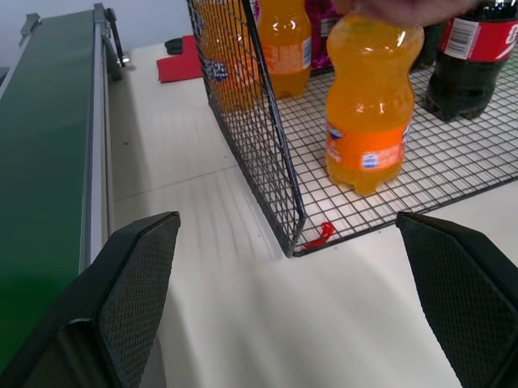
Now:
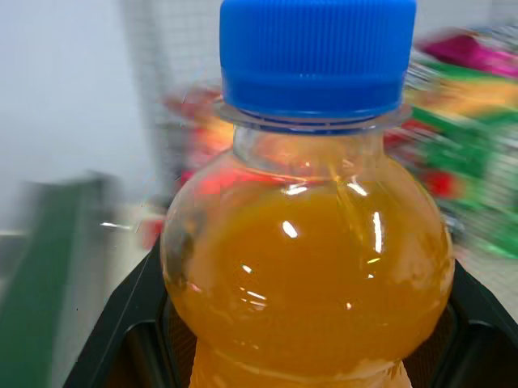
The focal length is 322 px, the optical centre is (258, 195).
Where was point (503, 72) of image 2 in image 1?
out of view
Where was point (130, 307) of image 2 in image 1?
on the gripper
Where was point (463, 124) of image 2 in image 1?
out of view
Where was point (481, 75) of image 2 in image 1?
out of view
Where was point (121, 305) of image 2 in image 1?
on the gripper
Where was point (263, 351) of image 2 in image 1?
out of view
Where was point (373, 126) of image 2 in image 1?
out of view
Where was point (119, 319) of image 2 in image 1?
on the gripper
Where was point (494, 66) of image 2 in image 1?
out of view
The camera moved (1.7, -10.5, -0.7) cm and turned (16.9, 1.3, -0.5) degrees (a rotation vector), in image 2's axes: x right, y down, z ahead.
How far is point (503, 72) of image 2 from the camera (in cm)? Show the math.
In image 1: out of view, so can't triangulate
Depth ≈ 31.6 cm
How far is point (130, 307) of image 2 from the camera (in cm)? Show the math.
In image 1: it moves with the camera, so can't triangulate
Depth ≈ 6.4 cm
